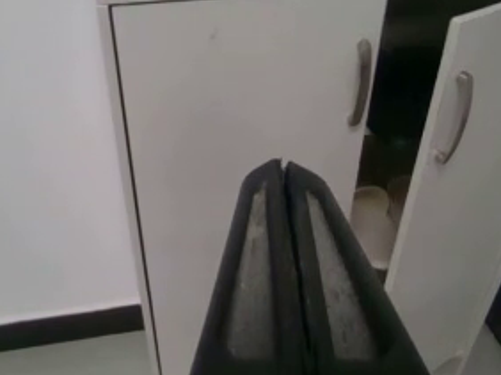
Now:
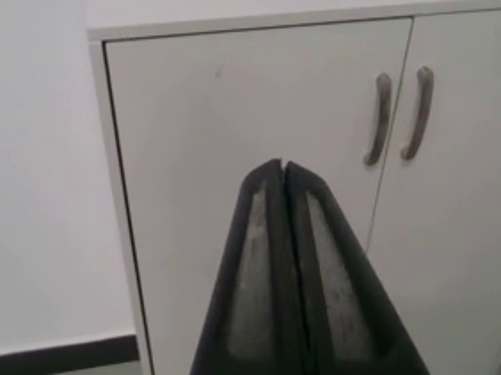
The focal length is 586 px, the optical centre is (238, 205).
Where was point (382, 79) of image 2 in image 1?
[363, 44]
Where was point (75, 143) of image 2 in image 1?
[81, 116]
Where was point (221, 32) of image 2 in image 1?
out of view
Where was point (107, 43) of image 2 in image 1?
[113, 7]
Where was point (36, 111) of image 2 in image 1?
[45, 84]
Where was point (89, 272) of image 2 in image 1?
[94, 243]
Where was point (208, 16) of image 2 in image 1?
out of view
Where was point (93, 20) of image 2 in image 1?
out of view
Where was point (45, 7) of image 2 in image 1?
out of view
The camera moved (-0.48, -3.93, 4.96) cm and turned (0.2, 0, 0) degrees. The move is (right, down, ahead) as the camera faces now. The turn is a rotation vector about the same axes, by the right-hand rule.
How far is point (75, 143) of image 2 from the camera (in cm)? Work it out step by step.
In image 1: (81, 116)
Lens distortion: small
With the camera's turn undone = (81, 116) rotated by (-0.2, 0, 0) degrees = (81, 118)
Parallax in y = 118 − 143 = -25 px
Pixels from centre = 118 − 205 = -87 px
Depth = (focal length × move down − pixels from centre × move ahead) ÷ parallax = (586 × (-3.93) − (-87) × 4.96) ÷ (-25) = (-2302.98 − (-431.52)) ÷ (-25) = -1871.46 ÷ (-25) = 74.9 cm
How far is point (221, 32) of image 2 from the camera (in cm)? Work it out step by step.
In image 1: out of view, so can't triangulate
Depth by eye ≈ 41.3 cm
